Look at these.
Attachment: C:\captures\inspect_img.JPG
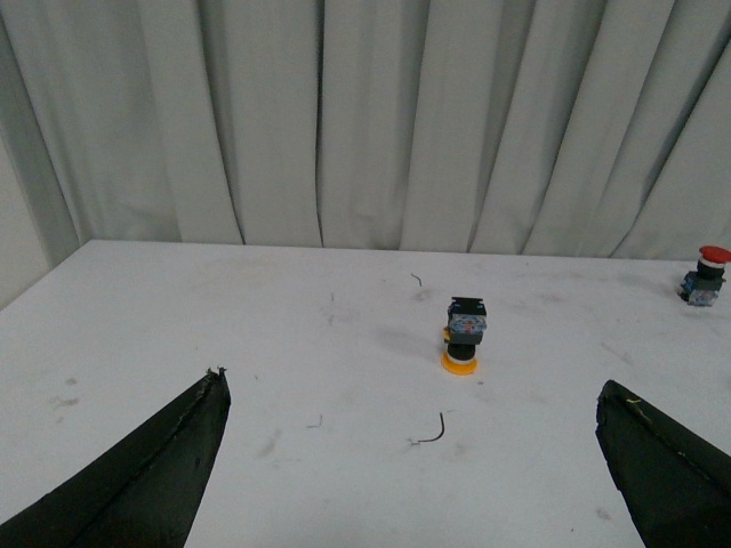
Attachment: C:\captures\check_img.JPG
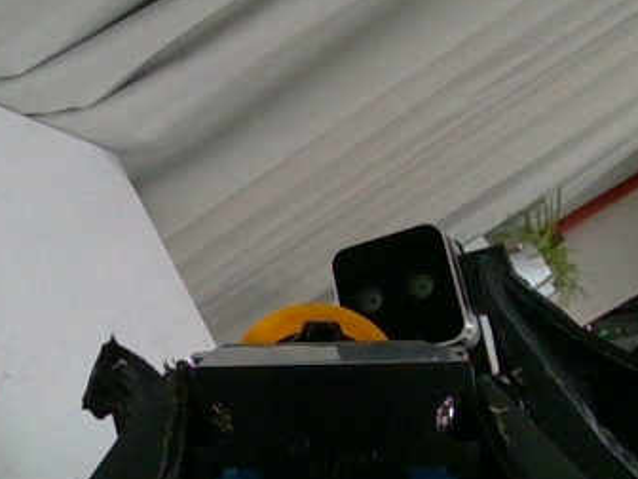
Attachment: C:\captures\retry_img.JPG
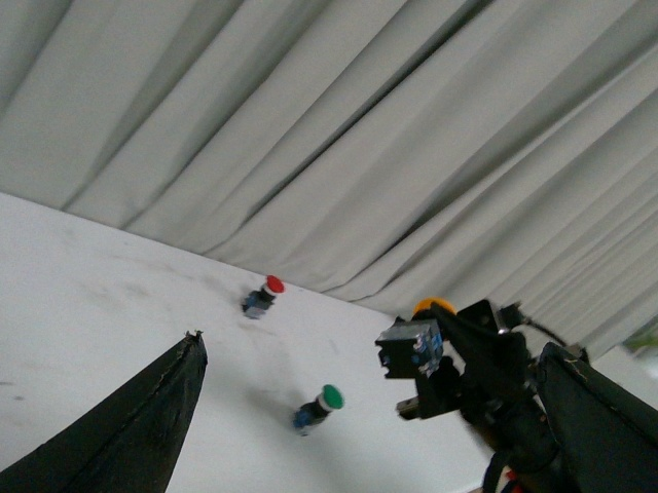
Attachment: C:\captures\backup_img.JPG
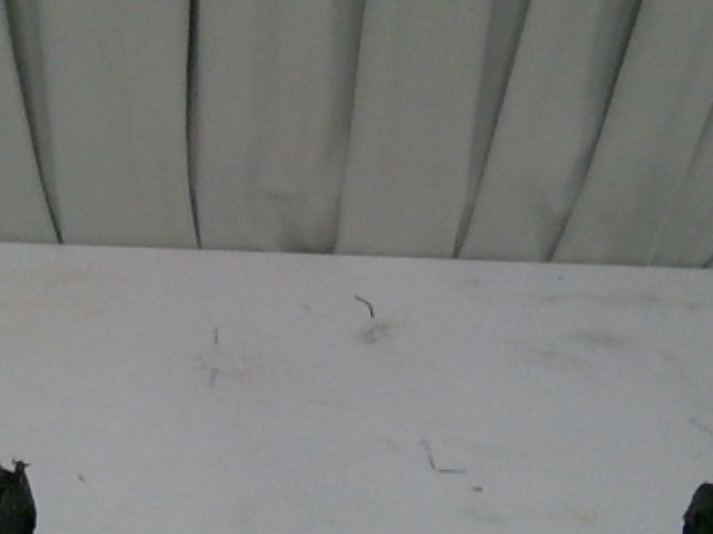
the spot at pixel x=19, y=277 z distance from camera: 0.635 m.
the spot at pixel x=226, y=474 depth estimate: 0.460 m.
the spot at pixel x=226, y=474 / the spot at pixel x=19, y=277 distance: 0.289 m.
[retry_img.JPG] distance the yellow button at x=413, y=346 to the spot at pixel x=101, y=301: 0.397 m.
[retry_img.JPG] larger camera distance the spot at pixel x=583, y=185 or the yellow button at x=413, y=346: The spot at pixel x=583, y=185.
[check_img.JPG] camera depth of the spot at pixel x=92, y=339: 0.679 m.
